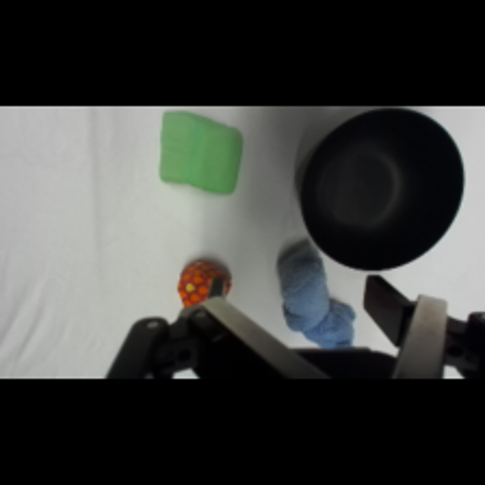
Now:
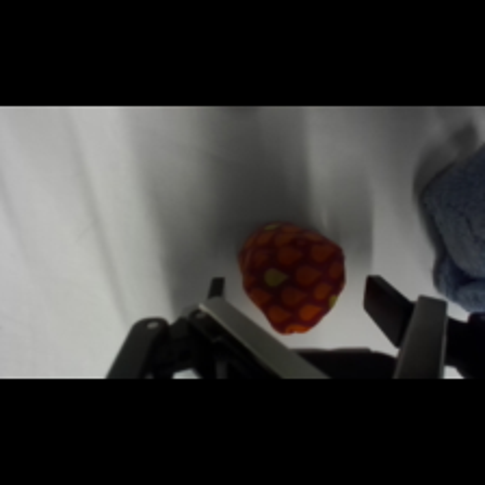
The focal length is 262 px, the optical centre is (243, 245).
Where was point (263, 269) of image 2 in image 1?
[187, 281]
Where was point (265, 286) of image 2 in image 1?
[186, 289]
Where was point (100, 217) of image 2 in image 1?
[119, 236]
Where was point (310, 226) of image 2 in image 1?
[222, 265]
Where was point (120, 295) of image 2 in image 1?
[119, 276]
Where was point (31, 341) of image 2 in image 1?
[67, 288]
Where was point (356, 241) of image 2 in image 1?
[244, 277]
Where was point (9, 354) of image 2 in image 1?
[54, 292]
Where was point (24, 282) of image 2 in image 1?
[73, 258]
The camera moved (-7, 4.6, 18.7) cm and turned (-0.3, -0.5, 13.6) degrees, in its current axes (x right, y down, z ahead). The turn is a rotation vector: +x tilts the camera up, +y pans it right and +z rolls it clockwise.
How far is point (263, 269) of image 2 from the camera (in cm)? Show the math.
Same point in image 1: (187, 281)
Lens distortion: small
With the camera's turn undone = (187, 281) rotated by (0.3, 0.5, -13.6) degrees = (199, 291)
Shift in x = 199 - 263 = -64 px
Pixels from centre = 199 - 243 = -44 px
Depth = (focal length × move right - pixels from centre × move ahead) / shift = (262 × (-7) - (-44) × 18.7) / (-64) = (-1834 - (-822.8)) / (-64) = -1011.2 / (-64) = 15.8 cm
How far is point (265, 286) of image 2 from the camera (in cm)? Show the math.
Same point in image 1: (186, 289)
Lens distortion: small
With the camera's turn undone = (186, 289) rotated by (0.3, 0.5, -13.6) degrees = (200, 299)
Shift in x = 200 - 265 = -65 px
Pixels from centre = 200 - 243 = -43 px
Depth = (focal length × move right - pixels from centre × move ahead) / shift = (262 × (-7) - (-43) × 18.7) / (-65) = (-1834 - (-804.1)) / (-65) = -1029.9 / (-65) = 15.8 cm
